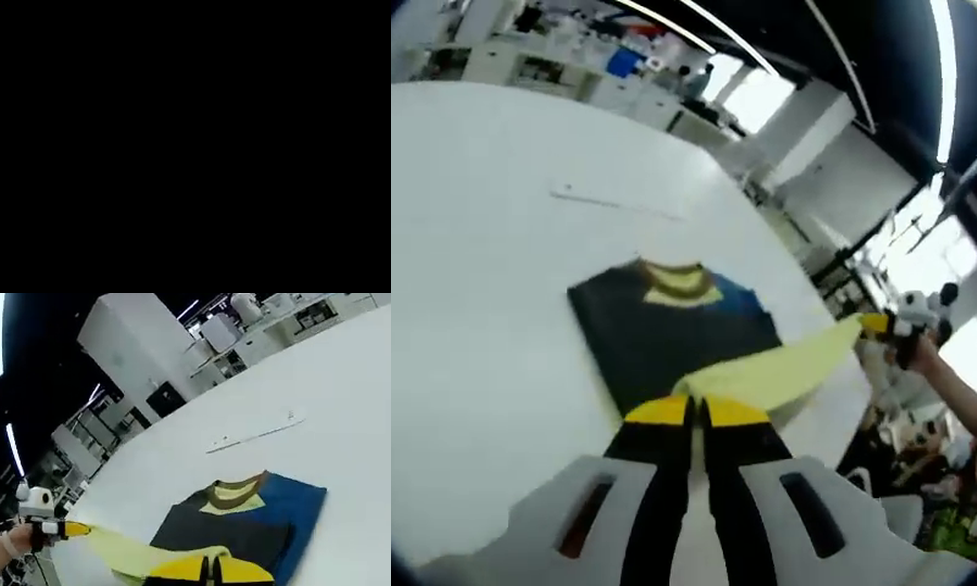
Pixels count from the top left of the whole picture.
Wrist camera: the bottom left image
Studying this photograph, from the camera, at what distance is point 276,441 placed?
1.452ft

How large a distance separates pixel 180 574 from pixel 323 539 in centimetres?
20.8

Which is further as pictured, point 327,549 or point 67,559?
point 67,559

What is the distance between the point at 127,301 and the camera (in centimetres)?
275.0

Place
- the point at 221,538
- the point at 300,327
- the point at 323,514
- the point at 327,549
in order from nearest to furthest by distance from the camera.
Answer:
the point at 327,549
the point at 323,514
the point at 221,538
the point at 300,327

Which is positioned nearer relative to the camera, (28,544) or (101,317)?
(28,544)

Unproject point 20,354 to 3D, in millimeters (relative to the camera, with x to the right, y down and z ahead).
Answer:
(-2614, -1284, 2486)

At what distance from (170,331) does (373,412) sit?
129.31 inches

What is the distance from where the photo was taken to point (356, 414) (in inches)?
12.73

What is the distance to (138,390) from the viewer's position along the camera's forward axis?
3271 millimetres

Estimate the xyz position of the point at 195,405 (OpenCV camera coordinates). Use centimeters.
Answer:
(0.3, -18.5, 122.9)

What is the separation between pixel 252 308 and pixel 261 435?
3.848 m

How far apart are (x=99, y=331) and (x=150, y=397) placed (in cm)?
131.2

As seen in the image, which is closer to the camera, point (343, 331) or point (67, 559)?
point (343, 331)

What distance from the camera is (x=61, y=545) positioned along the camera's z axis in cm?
100.8

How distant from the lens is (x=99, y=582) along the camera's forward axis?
470 millimetres

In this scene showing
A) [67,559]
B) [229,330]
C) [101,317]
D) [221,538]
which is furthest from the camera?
[101,317]

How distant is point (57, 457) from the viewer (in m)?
5.351

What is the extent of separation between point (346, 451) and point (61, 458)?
252.21 inches

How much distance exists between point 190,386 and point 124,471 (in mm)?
2054

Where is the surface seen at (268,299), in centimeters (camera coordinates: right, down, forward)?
(68.4, -135.3, 182.8)

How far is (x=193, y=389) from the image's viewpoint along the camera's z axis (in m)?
3.045

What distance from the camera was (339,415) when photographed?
0.356 m
